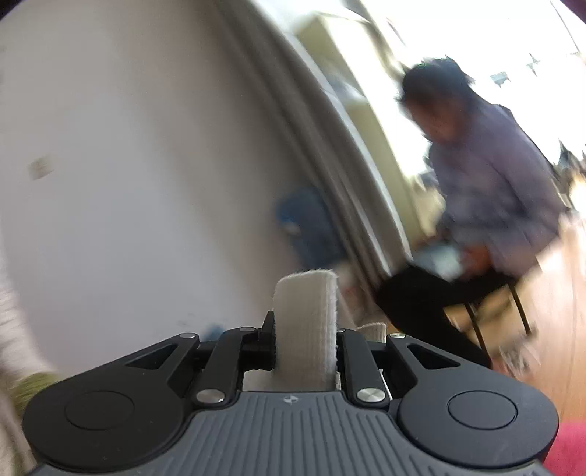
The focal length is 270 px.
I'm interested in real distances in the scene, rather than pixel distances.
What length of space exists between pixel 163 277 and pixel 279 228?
1.936ft

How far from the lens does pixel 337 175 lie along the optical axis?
113.1cm

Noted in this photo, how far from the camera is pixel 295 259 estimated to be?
53.24 inches

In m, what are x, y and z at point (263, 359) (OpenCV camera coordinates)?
(-0.011, 0.043, 0.091)

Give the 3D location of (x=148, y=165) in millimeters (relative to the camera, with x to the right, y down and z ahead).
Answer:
(-594, -303, 1002)

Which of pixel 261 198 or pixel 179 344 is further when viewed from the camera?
pixel 261 198

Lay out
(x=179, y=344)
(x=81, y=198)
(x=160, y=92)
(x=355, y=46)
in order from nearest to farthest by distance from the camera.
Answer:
(x=179, y=344), (x=81, y=198), (x=160, y=92), (x=355, y=46)

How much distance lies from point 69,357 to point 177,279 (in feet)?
1.92

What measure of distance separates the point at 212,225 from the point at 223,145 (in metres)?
0.38

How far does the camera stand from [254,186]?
4.150 ft

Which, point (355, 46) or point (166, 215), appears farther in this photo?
point (355, 46)

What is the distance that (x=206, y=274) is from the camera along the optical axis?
114.8 centimetres

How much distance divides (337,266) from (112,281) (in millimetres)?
935

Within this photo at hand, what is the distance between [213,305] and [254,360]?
1141 mm

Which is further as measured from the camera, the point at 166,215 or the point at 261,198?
the point at 261,198

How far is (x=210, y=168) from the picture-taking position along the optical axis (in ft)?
3.81

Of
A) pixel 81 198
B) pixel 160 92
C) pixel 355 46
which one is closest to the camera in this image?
pixel 81 198

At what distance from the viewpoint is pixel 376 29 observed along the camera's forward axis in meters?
1.48

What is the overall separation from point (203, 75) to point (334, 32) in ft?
2.48

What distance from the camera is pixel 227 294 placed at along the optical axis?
1191 mm

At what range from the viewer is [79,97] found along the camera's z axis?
0.80 meters

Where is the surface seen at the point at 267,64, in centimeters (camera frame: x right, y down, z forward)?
(-11.8, -80.0, 108.8)

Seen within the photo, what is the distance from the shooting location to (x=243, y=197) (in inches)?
48.76
